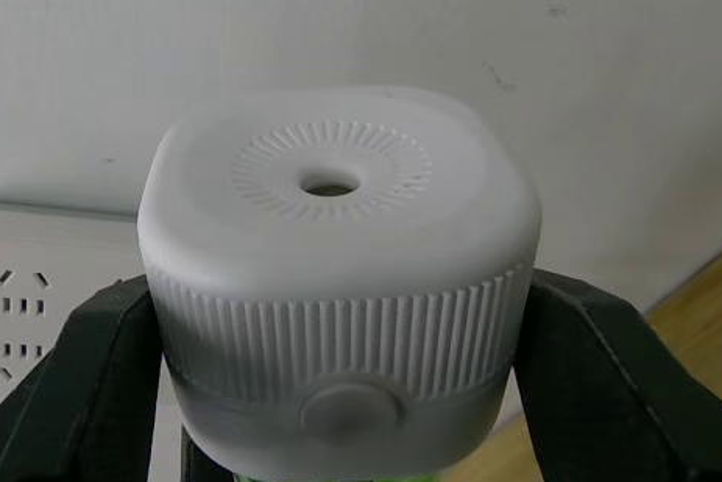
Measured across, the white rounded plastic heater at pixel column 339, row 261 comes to 5 cm.
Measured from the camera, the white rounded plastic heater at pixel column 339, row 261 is 7 cm away.
